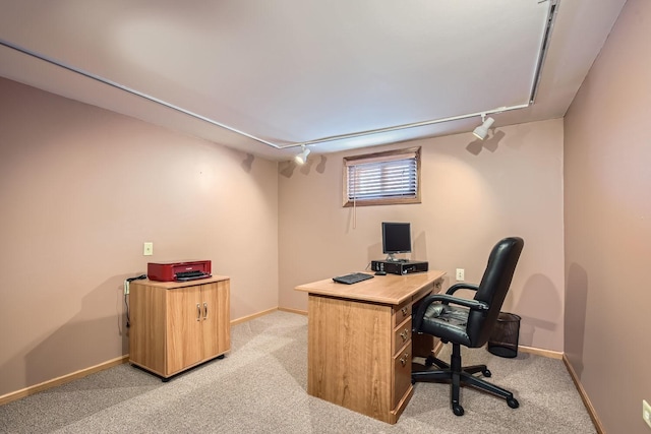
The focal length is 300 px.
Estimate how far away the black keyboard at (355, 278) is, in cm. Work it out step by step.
Edges: (334, 282), (370, 274)
Real size ≈ 30.5 cm
Size in the image = √((370 − 334)² + (282 − 274)²) = 37 px
Depth = focal length × real size ÷ size in the image = 300 × 30.5 ÷ 37 = 247.3 cm
